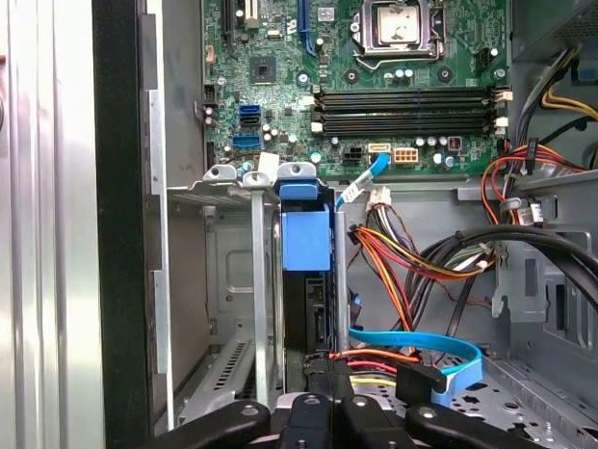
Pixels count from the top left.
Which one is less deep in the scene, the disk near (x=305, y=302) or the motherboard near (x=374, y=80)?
Between the disk near (x=305, y=302) and the motherboard near (x=374, y=80), the lens is nearest to the disk.
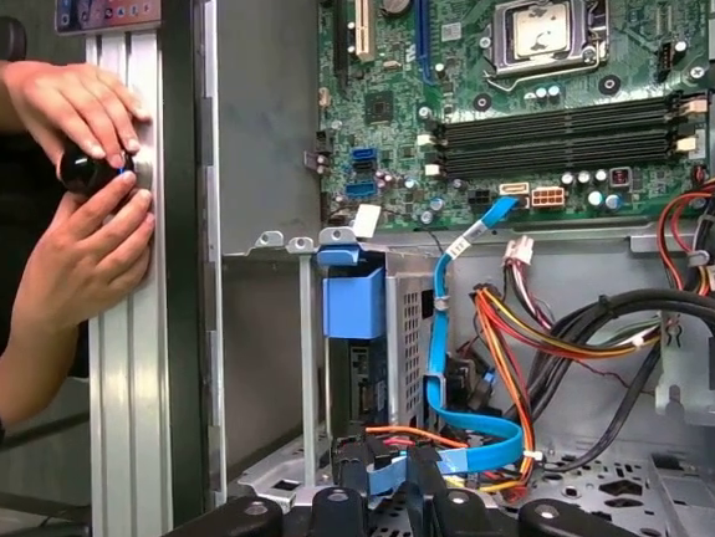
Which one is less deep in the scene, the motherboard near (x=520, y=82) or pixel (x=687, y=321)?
Between the motherboard near (x=520, y=82) and pixel (x=687, y=321), the lens is nearest to pixel (x=687, y=321).
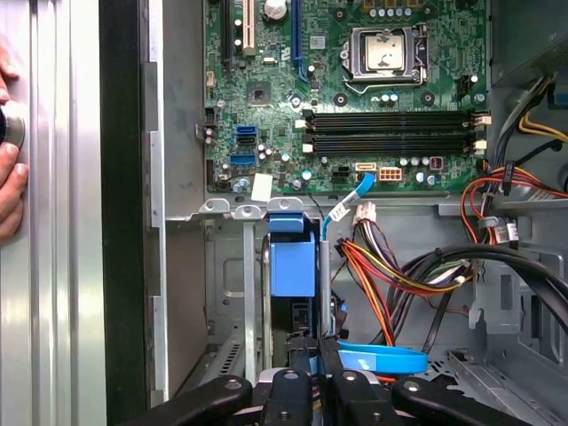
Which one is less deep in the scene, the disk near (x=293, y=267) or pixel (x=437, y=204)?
Between the disk near (x=293, y=267) and pixel (x=437, y=204), the lens is nearest to the disk near (x=293, y=267).
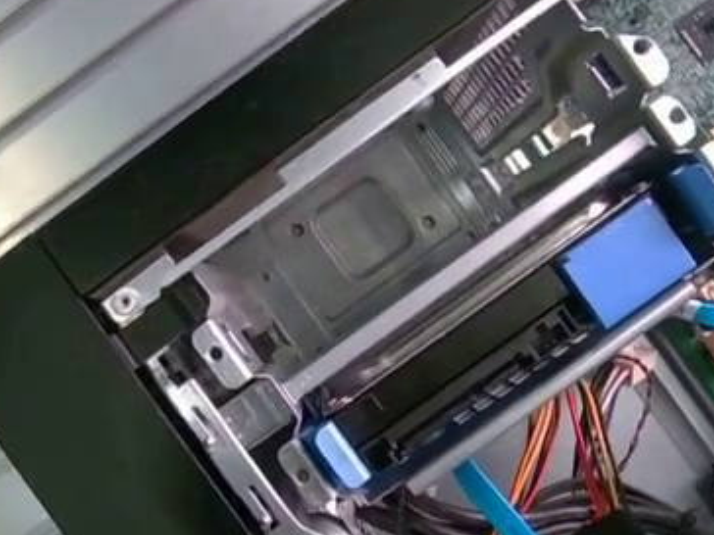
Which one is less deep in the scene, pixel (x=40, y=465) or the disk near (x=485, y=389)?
Between pixel (x=40, y=465) and the disk near (x=485, y=389), the lens is nearest to pixel (x=40, y=465).
